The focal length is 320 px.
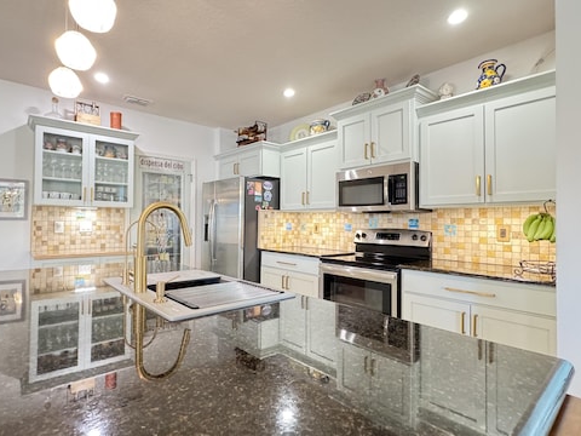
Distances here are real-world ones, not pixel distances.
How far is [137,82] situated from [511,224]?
11.1 ft

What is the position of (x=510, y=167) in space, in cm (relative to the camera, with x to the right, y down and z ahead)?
(144, -33, 232)

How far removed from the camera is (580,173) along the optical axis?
1.61 metres

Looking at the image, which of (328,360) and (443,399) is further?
(328,360)

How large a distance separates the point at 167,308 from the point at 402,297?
1.91 metres

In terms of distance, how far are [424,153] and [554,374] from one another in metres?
2.25

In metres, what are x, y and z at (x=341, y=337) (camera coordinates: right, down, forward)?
(0.13, 0.30, 0.84)

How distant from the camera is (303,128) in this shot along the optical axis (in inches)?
155

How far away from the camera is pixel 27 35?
7.02 feet

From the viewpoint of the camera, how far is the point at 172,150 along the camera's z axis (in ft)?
13.3

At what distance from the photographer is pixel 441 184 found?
2.61m

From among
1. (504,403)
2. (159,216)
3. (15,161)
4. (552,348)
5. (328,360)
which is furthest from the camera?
(159,216)

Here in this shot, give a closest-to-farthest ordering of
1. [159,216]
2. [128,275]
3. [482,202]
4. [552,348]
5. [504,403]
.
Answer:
1. [504,403]
2. [128,275]
3. [552,348]
4. [482,202]
5. [159,216]

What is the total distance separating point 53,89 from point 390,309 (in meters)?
2.61

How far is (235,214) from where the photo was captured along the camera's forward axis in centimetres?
380

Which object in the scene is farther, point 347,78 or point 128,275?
point 347,78

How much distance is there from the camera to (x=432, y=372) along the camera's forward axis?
2.17ft

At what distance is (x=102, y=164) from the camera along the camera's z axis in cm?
330

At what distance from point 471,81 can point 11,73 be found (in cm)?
402

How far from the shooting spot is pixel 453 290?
7.32ft

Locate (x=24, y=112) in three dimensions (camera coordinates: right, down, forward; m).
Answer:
(-2.66, -1.06, 2.94)

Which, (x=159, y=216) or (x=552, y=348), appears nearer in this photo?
(x=552, y=348)

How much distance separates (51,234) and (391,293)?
3359 millimetres
